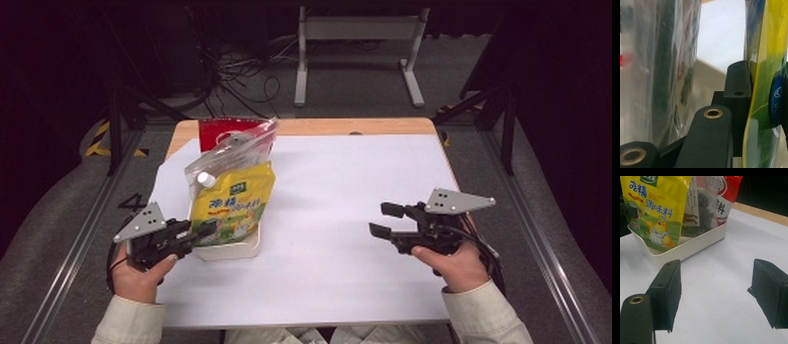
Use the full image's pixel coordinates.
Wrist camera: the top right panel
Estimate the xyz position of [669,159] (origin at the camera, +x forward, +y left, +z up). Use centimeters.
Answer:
(7.3, 1.0, -2.4)

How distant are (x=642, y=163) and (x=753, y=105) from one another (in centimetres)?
4.0

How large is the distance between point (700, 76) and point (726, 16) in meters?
0.25

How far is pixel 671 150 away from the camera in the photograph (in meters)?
0.07

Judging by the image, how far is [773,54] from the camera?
77mm

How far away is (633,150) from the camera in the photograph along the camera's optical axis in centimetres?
6.7

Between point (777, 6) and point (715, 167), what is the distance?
2.08 inches

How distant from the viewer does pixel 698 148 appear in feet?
0.20

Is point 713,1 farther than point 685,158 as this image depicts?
Yes

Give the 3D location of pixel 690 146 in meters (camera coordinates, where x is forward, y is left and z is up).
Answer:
(0.063, 0.004, -0.017)

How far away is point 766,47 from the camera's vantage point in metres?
0.07

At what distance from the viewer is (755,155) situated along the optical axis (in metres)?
0.09

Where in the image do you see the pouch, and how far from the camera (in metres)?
(768, 60), 0.077 metres

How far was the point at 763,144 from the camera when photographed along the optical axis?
8.8 cm

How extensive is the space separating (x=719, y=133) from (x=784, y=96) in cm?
3.6

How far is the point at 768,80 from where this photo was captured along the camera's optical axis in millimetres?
80
